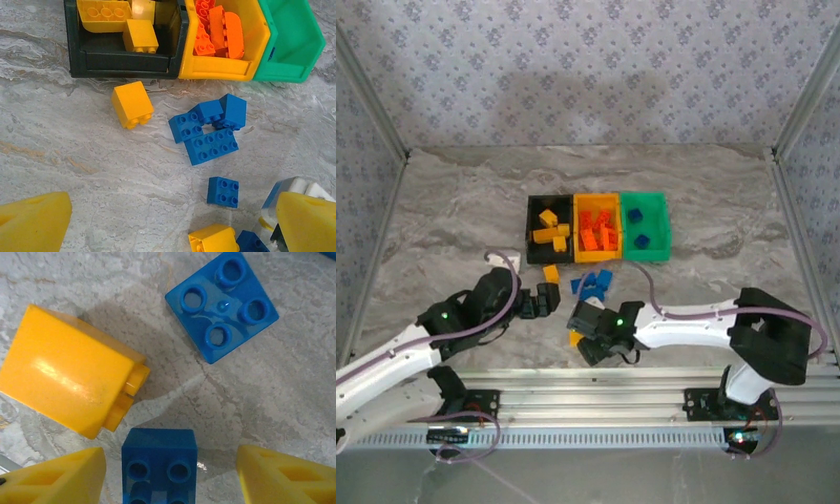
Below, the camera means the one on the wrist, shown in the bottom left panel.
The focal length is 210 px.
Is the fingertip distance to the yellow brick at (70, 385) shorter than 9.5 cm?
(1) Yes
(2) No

1

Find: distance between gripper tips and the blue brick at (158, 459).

1.1 cm

